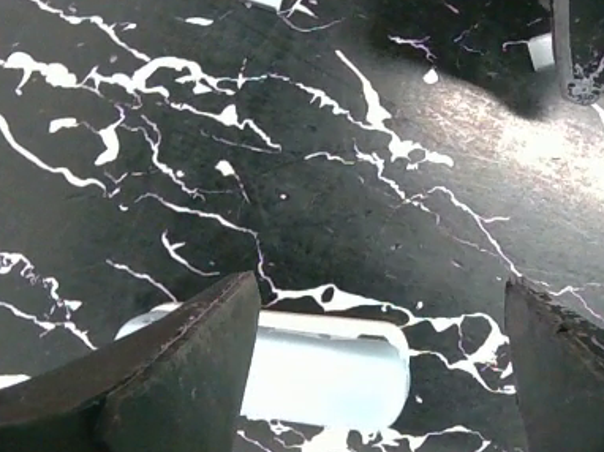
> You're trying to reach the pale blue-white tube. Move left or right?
left
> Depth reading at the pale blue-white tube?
20.5 cm
